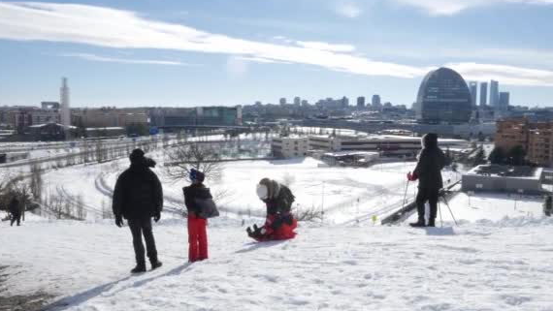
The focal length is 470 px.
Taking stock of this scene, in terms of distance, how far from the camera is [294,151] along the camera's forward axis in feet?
163

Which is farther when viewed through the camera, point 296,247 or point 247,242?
point 247,242

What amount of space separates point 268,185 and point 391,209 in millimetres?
16860

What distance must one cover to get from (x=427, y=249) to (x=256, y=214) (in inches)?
615

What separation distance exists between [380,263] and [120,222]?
80.0 inches

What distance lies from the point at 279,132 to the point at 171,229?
67.9m

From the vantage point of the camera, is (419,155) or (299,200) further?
(299,200)

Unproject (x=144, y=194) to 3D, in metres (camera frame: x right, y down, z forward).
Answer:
(-1.04, 0.30, 3.68)

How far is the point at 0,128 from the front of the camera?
7862 cm

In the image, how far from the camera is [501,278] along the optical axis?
289 centimetres

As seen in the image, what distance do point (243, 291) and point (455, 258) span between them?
5.28 feet

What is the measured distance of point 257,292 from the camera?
9.47ft

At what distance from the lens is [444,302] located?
2.49 meters

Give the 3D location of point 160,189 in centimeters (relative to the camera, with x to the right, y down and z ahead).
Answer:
(-92, 27, 373)

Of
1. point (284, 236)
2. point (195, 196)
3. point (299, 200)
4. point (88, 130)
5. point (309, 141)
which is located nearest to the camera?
point (195, 196)

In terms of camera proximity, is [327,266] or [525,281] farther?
[327,266]

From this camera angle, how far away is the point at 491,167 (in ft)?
97.4

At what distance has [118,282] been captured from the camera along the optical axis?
345cm

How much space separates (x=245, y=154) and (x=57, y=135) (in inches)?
1190

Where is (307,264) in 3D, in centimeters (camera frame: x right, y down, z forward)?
(23, 81, 351)

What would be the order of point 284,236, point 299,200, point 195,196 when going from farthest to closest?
point 299,200
point 284,236
point 195,196

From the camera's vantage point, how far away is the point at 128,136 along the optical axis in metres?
71.0

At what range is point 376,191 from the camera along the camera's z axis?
2643 centimetres
